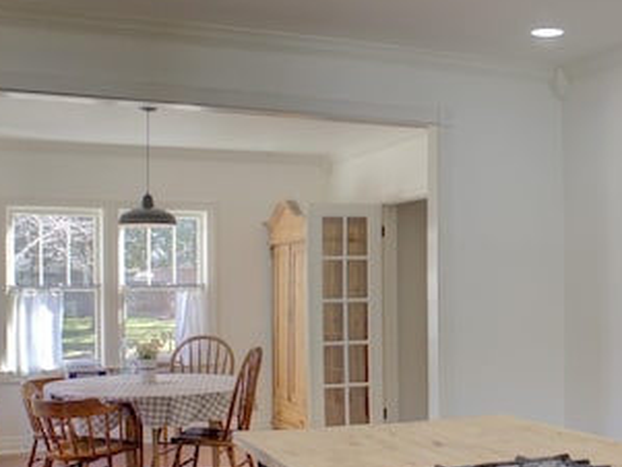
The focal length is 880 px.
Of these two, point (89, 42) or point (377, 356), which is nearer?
point (89, 42)

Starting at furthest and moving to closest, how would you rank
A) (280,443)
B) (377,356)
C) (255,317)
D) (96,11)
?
(255,317), (377,356), (96,11), (280,443)

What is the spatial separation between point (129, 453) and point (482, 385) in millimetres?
2654

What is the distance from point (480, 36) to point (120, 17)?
164 centimetres

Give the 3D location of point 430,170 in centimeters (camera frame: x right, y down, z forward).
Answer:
(64, -34, 470)

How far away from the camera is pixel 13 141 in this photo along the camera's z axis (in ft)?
25.2

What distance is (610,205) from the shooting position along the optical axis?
4.47 metres

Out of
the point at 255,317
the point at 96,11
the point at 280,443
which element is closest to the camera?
the point at 280,443

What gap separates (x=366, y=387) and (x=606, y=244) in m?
2.82

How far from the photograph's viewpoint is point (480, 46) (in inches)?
175

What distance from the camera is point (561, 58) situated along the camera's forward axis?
4644 mm

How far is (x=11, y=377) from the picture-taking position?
298 inches

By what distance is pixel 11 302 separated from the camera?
7665mm

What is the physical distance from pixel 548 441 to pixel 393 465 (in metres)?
0.58

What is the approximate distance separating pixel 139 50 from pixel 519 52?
1.88 m

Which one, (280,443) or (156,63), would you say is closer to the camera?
(280,443)

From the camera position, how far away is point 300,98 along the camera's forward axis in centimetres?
442

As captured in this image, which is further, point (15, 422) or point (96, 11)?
point (15, 422)

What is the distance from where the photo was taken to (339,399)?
6760 millimetres

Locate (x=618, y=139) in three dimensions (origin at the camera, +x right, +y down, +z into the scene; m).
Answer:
(1.60, -0.49, 4.42)

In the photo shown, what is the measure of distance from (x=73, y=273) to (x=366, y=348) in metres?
2.68

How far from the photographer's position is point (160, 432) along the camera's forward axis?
236 inches

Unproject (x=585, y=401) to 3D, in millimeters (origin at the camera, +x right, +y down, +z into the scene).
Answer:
(1501, 922, 4613)
